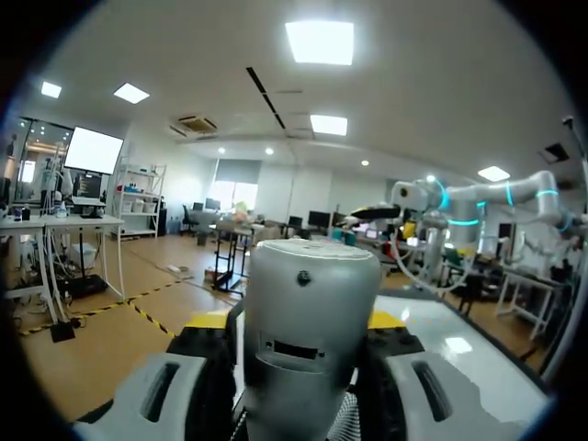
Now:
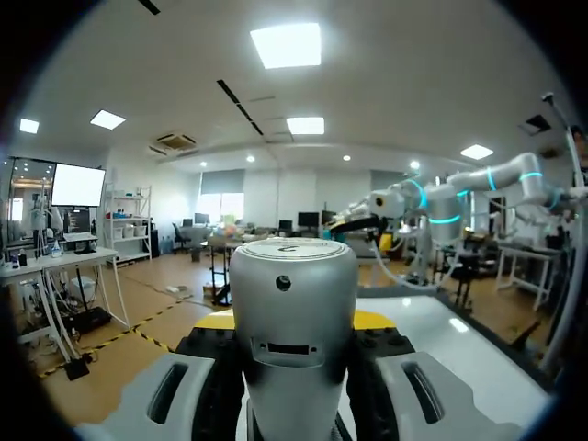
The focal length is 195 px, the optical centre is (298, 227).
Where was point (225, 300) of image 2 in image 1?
[225, 286]
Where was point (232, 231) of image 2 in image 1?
[243, 218]
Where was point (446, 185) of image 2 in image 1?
[467, 188]
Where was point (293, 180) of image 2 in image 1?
[309, 178]
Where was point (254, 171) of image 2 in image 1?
[271, 164]
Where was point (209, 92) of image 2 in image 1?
[236, 79]
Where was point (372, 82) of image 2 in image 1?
[399, 89]
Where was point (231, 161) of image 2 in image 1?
[249, 151]
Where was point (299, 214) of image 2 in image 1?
[311, 213]
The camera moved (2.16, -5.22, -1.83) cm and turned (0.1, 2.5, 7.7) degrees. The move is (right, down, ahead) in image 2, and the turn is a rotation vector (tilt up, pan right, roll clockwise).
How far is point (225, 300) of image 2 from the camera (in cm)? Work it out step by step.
Same point in image 1: (225, 286)
Lens distortion: too large to triangulate
Estimated depth ≈ 214.2 cm
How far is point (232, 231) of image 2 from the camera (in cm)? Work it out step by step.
Same point in image 1: (243, 218)
Lens distortion: small
Without the rotation = (243, 218) rotated by (-0.1, -2.5, -7.7) degrees = (233, 226)
Disparity in y = 226 - 231 = -5 px, too small to triangulate
Estimated depth ≈ 215.0 cm
